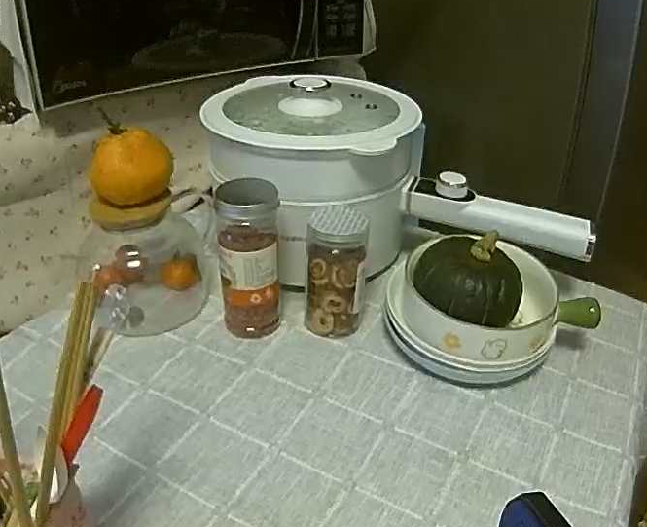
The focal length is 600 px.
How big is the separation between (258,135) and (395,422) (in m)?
0.293

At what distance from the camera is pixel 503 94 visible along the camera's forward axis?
33.58 inches

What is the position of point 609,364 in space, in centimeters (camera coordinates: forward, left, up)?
(56.9, -30.1, -9.7)

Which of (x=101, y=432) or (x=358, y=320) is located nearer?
(x=101, y=432)

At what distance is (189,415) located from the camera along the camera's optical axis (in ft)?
1.638

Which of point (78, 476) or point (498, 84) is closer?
point (78, 476)

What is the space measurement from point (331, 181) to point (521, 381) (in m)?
0.264

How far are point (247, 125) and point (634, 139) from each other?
0.507 meters

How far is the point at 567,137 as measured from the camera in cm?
76.5

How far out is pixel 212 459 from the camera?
46.1 centimetres

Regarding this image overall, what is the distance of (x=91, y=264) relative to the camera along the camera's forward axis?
0.561 metres

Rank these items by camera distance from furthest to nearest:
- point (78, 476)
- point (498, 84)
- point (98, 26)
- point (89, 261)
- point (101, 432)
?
point (498, 84) → point (98, 26) → point (89, 261) → point (101, 432) → point (78, 476)

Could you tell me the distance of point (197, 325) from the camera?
600mm

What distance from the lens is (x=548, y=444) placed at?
1.589 feet

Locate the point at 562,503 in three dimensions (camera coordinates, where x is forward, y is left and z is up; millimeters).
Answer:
(432, -200, -187)

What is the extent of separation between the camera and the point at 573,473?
0.456 meters

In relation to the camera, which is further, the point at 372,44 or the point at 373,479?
the point at 372,44

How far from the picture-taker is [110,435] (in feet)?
1.552

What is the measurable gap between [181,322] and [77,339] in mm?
281

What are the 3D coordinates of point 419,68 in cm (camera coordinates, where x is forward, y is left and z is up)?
(100.5, -17.3, 34.2)

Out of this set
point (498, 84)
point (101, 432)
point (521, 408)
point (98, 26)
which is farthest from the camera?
point (498, 84)

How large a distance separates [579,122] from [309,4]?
0.386 meters

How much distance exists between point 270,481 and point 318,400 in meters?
0.097
